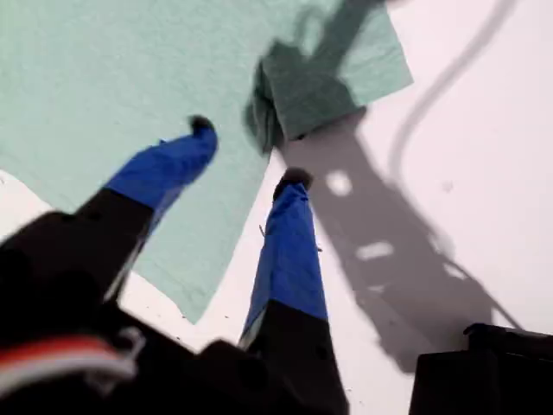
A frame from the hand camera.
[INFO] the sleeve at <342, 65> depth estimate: 23 centimeters.
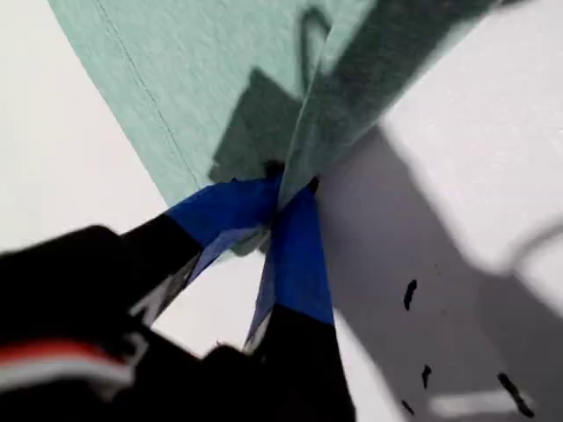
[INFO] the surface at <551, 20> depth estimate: 8 centimeters.
